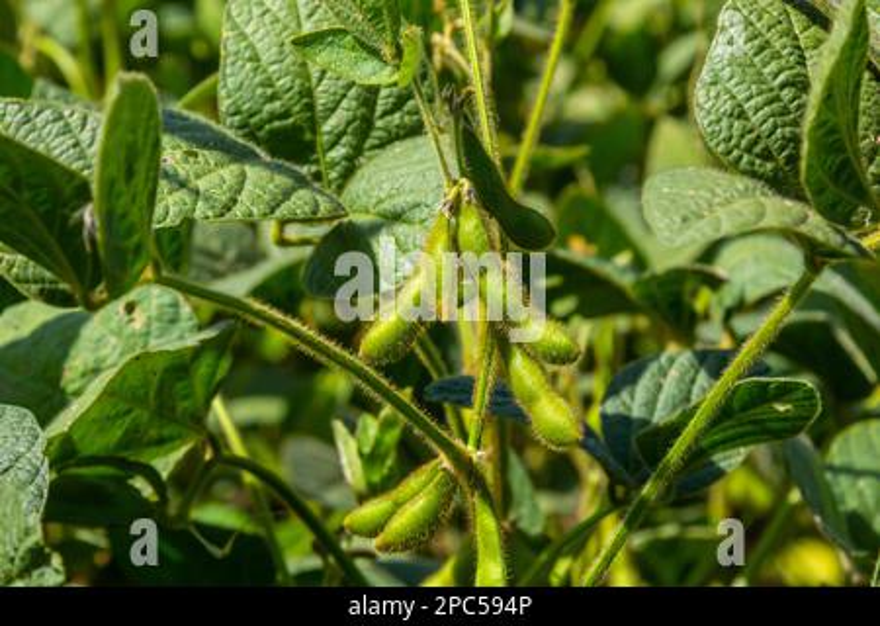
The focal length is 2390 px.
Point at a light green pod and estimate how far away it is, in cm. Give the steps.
Location: (407, 300)
Edge pixels: (376, 362), (448, 222)
Span in the image = sqrt((448 - 376)**2 + (362 - 222)**2) = 157 px
Actual span ~ 4.4 cm
Depth = focal length * actual span / span in the image = 2390 * 4.4 / 157 = 67.0 cm
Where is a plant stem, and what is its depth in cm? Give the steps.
Location: (699, 425)
Edge pixels: (585, 581), (808, 268)
Span in the image = sqrt((808 - 585)**2 + (581 - 268)**2) = 384 px
Actual span ~ 11.2 cm
Depth = focal length * actual span / span in the image = 2390 * 11.2 / 384 = 69.7 cm
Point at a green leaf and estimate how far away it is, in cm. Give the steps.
Location: (128, 180)
Edge pixels: (120, 294), (133, 75)
Span in the image = sqrt((133 - 120)**2 + (294 - 75)**2) = 219 px
Actual span ~ 5.8 cm
Depth = focal length * actual span / span in the image = 2390 * 5.8 / 219 = 63.3 cm
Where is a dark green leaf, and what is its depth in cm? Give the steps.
Location: (734, 212)
Edge pixels: (644, 194), (867, 253)
Span in the image = sqrt((867 - 644)**2 + (253 - 194)**2) = 231 px
Actual span ~ 6.1 cm
Depth = focal length * actual span / span in the image = 2390 * 6.1 / 231 = 63.1 cm
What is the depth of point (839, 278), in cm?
89.4
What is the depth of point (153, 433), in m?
0.79
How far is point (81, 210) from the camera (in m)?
0.66
